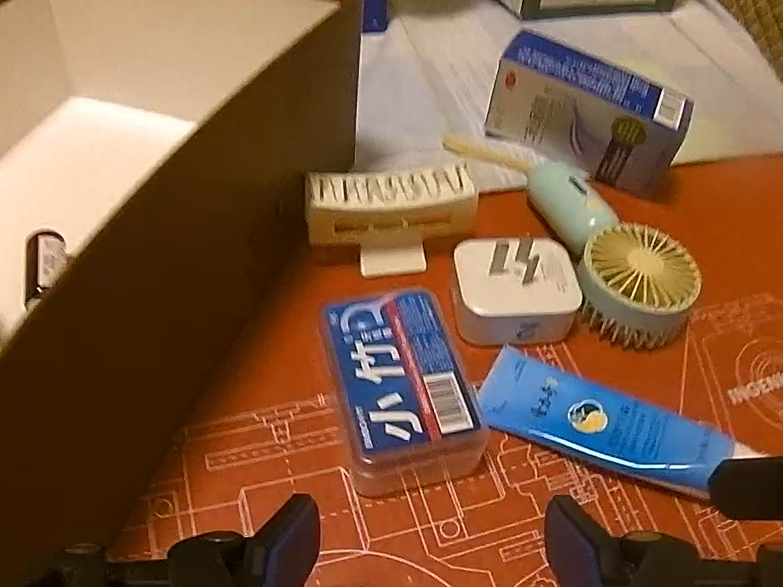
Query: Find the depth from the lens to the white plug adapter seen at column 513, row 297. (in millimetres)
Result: Estimated at 289 millimetres.
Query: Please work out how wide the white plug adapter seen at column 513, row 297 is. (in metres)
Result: Something like 0.060 metres.
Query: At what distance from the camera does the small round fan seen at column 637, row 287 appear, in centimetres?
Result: The small round fan seen at column 637, row 287 sits about 29.4 centimetres away.
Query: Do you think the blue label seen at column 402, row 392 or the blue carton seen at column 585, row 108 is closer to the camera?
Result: It looks like the blue label is nearer.
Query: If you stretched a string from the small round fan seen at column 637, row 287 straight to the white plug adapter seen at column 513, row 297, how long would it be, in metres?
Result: Roughly 0.062 metres in a straight line.
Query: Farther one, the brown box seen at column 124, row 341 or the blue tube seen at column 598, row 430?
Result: It's the blue tube.
